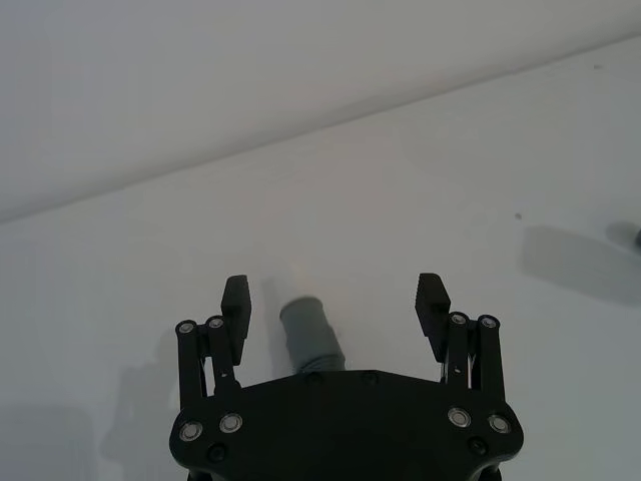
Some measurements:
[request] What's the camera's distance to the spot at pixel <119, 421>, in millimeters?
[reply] The camera is 194 mm from the spot at pixel <119, 421>.
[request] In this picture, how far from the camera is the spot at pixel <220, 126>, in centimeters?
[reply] 33.2 cm.
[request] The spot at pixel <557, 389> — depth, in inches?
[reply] Roughly 8.3 in from the viewpoint.
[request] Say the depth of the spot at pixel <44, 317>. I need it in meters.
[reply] It's about 0.232 m away.
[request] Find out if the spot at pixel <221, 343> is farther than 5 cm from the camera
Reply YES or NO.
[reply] YES
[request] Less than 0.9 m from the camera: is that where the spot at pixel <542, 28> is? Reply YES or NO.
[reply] YES
